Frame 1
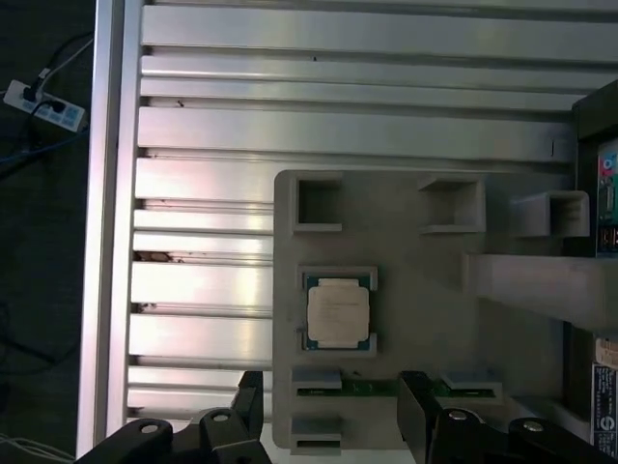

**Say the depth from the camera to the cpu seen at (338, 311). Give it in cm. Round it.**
27 centimeters

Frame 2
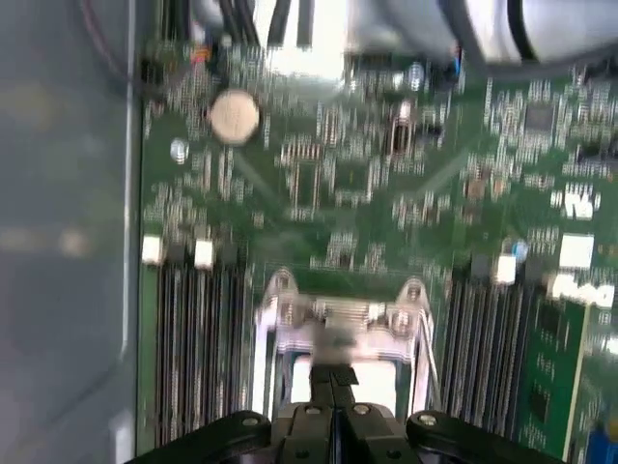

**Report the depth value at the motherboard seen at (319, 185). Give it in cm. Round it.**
16 centimeters

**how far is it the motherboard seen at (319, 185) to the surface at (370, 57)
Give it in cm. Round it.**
6 centimeters

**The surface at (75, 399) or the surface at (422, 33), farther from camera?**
The surface at (422, 33)

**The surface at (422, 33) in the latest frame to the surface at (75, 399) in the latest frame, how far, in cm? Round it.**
20 centimeters

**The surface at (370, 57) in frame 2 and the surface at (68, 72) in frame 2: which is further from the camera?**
The surface at (370, 57) in frame 2

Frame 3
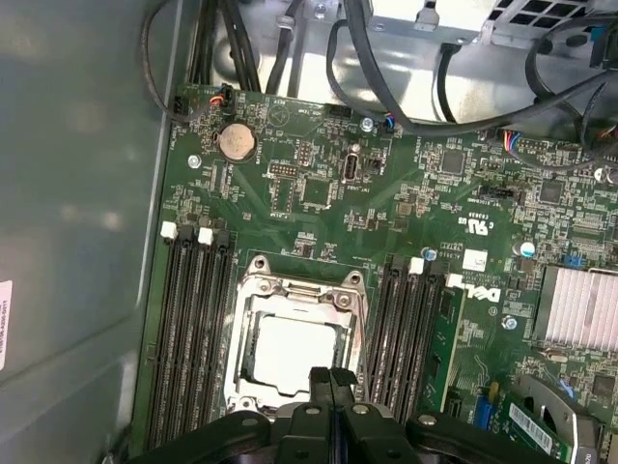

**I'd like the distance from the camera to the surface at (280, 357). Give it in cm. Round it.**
22 centimeters

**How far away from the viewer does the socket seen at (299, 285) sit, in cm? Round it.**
22 centimeters

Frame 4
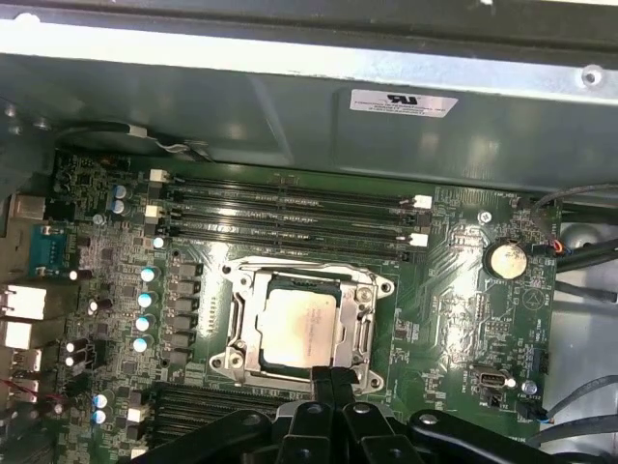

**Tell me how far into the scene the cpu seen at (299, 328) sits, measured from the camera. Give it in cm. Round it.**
22 centimeters

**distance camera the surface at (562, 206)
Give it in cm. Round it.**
22 centimeters

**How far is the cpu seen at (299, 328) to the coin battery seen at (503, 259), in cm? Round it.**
12 centimeters

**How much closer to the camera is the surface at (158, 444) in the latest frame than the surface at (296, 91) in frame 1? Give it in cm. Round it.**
7 centimeters

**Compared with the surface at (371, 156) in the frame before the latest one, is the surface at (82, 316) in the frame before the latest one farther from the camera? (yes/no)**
No

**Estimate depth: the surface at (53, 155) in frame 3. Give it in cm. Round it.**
13 centimeters

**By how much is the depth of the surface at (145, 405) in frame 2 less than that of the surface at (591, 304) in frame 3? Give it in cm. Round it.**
4 centimeters

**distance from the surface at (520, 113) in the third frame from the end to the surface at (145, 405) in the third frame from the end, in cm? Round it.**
21 centimeters

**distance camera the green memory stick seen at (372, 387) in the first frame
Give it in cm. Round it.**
27 centimeters

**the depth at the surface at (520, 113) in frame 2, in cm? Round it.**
16 centimeters

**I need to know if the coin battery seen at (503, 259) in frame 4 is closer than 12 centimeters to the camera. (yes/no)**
No

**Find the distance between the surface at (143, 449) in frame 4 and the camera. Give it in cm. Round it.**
22 centimeters

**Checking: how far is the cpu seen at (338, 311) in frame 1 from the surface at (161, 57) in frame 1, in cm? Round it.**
23 centimeters

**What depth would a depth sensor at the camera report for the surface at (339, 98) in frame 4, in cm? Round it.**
12 centimeters

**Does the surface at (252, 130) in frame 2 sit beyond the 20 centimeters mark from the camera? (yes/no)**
No

